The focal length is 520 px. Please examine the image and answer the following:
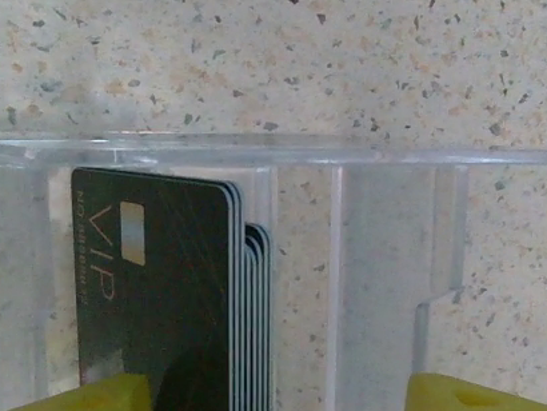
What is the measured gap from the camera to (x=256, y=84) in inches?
5.18

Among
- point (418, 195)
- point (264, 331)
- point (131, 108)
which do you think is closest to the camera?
point (264, 331)

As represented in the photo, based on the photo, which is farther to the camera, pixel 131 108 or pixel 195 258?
pixel 131 108

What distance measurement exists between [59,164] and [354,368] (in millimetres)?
98

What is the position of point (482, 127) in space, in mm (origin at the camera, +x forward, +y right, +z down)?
(159, 64, -24)

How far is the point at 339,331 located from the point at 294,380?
1.9cm

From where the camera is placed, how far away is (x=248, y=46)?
5.10 inches

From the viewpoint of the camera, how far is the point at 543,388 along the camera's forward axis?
0.182 meters

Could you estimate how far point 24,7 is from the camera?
11.1 cm

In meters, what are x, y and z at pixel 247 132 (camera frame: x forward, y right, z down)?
(0.132, -0.007, -0.018)

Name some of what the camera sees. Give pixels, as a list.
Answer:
- clear plastic box (508,279)

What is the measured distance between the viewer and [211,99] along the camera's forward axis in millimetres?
128

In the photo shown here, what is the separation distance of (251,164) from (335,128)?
2.6cm

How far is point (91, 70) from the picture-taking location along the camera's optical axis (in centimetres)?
11.7

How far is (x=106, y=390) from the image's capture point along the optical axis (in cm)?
8.3

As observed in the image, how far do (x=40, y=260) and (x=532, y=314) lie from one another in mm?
154

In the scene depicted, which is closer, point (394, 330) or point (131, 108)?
point (131, 108)

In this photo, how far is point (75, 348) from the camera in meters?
0.124
